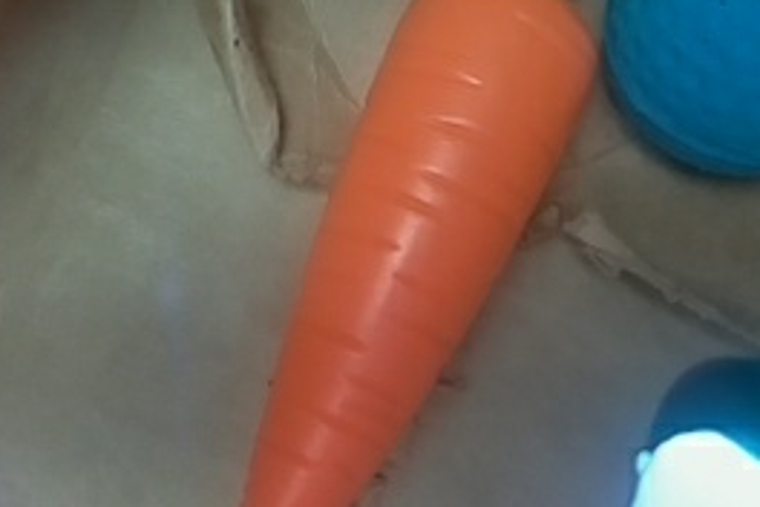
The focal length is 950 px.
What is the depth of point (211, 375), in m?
0.146
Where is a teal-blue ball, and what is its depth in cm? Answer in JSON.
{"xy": [755, 12], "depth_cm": 12.6}
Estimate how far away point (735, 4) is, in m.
0.127
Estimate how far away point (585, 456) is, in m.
0.142
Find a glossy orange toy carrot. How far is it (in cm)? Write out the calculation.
Pixel: (487, 70)
Opposite edges: (341, 172), (514, 245)
Size in pixels = sqrt((514 - 341)^2 + (245 - 172)^2) = 188 px
True size ≈ 2.6 cm
Depth = focal length * true size / size in pixels = 950 * 2.6 / 188 = 13.1 cm
